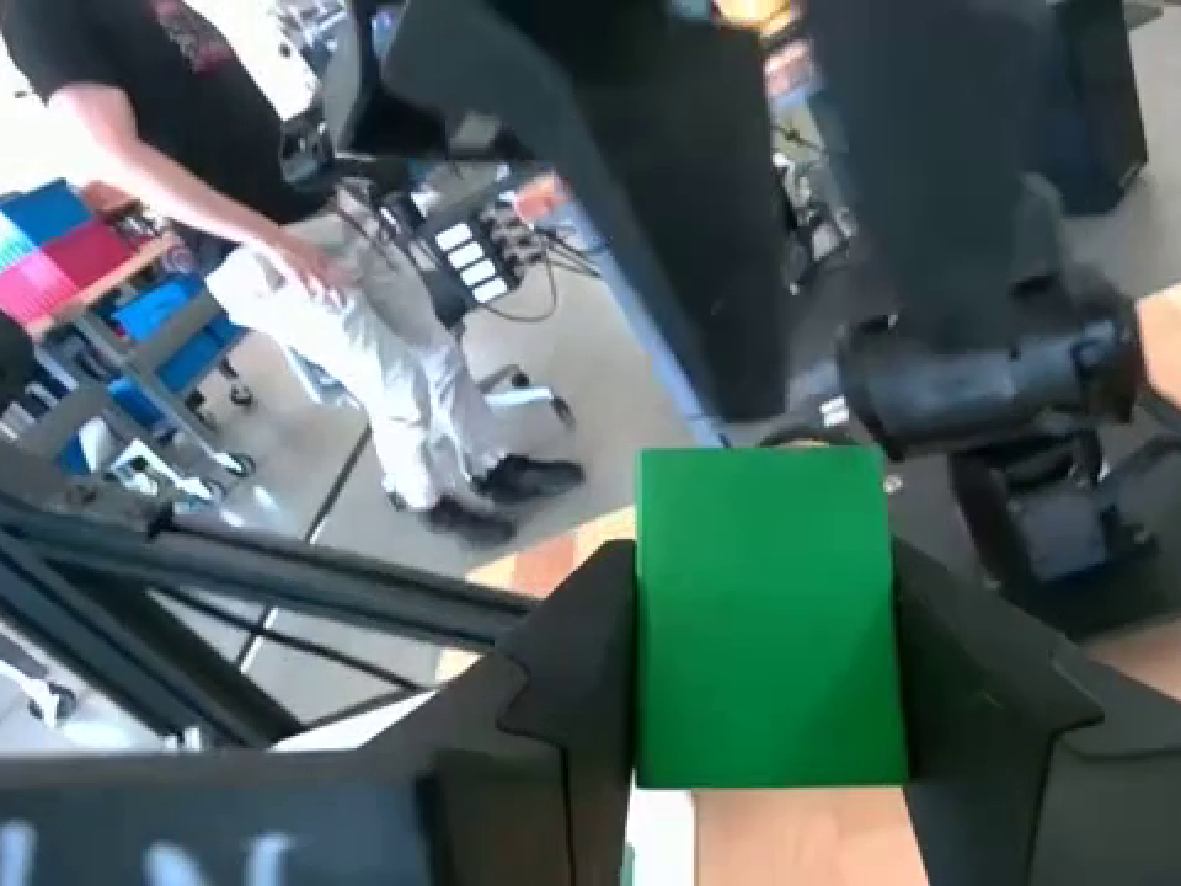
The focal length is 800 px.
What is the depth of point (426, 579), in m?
0.320
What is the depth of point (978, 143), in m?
0.082
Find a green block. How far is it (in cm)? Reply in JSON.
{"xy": [771, 712], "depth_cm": 9.0}
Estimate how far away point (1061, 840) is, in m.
0.059
